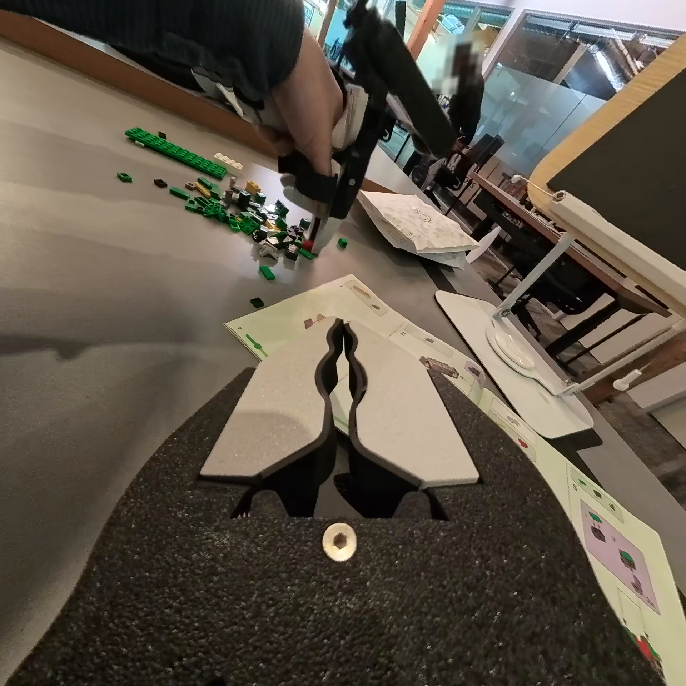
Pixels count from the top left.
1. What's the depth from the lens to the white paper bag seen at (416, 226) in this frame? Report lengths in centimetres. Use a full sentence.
Seen from the camera, the white paper bag seen at (416, 226) lies at a depth of 42.5 centimetres.
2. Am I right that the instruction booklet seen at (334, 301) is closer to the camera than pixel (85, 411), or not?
no
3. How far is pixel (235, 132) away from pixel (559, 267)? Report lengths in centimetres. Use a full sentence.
A string stretched from pixel (235, 132) to pixel (559, 267) would measure 162.8 centimetres.
